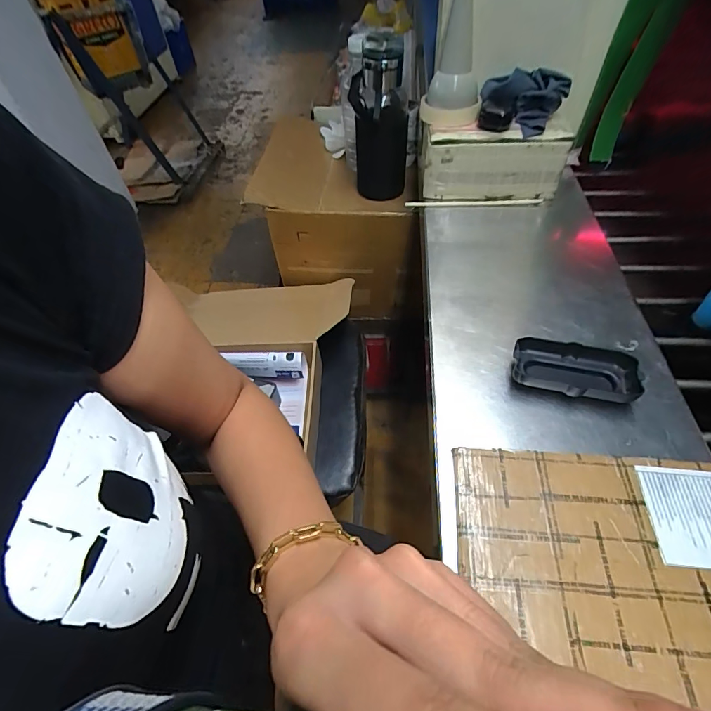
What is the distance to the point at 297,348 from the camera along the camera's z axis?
65.2 cm

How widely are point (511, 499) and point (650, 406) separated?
0.17 metres

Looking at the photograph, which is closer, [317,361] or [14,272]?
[14,272]

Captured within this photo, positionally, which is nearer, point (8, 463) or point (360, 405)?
point (8, 463)

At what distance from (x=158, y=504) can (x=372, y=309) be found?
2.612 ft

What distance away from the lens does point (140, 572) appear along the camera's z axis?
177mm

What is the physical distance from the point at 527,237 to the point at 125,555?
2.112 ft

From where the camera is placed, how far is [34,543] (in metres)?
0.15

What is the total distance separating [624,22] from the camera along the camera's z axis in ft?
1.73

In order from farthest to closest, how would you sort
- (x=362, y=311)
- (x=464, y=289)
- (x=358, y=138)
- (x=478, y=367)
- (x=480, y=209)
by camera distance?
(x=362, y=311), (x=358, y=138), (x=480, y=209), (x=464, y=289), (x=478, y=367)

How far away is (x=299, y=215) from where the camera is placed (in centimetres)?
77.7

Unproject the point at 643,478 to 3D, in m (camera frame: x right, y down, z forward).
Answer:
(0.239, 0.103, 0.338)

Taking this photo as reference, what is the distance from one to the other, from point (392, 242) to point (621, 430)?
54.3 cm

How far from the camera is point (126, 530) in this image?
0.18m

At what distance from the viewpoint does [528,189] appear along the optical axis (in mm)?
591

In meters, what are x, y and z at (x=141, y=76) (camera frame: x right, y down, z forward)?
(-1.067, -1.390, 2.029)

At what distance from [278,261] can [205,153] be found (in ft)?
6.87

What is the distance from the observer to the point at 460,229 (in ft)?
2.09

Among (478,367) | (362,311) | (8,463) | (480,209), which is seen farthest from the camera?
(362,311)

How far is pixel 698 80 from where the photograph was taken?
876 millimetres

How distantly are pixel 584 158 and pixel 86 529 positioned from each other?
818mm

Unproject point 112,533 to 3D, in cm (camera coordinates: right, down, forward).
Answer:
(-10.3, 7.5, 17.2)

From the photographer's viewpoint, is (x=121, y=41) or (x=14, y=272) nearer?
(x=14, y=272)
